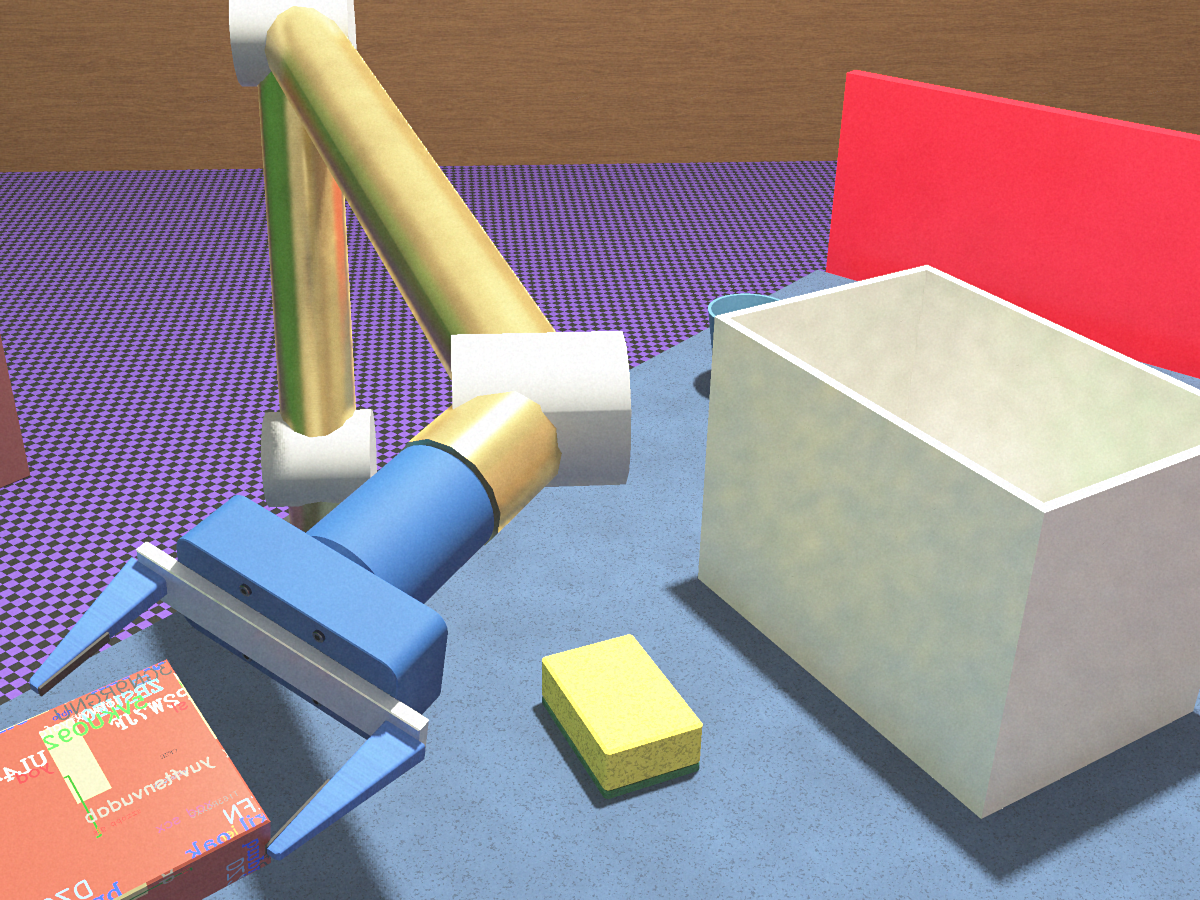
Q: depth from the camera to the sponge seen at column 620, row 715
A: 33.7 inches
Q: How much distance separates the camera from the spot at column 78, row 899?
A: 16.1 inches
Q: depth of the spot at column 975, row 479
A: 30.3 inches
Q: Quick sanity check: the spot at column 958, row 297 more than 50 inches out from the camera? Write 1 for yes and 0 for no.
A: 0
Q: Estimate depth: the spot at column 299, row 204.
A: 36.8 inches
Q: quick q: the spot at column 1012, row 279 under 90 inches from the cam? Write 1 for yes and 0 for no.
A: 1
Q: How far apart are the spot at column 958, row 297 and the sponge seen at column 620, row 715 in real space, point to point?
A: 16.1 inches
